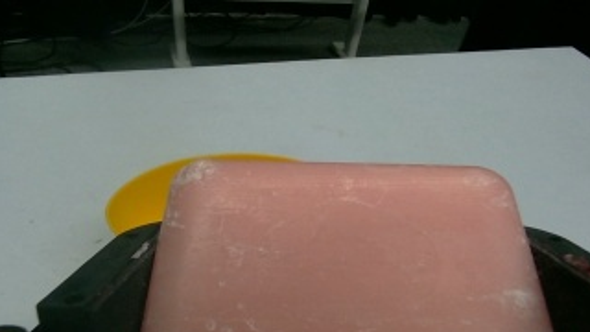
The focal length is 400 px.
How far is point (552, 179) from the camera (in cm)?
34.6
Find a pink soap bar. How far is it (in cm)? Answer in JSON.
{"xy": [345, 308], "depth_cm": 7.2}
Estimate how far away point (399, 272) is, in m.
0.076
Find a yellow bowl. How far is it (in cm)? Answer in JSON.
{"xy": [135, 207], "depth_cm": 20.3}
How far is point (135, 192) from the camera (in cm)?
20.2
